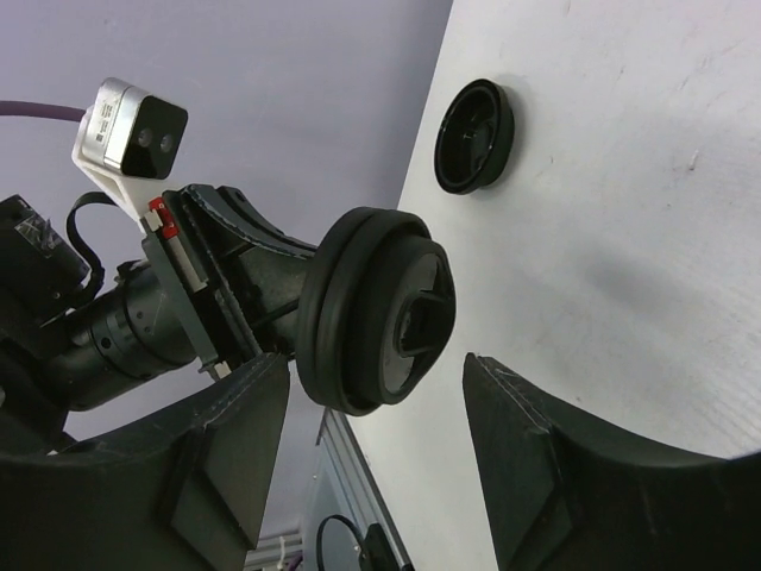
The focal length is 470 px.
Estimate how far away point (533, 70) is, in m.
0.336
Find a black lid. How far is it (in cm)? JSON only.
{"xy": [477, 131], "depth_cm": 38.1}
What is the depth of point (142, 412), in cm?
58.5
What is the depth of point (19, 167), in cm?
42.5
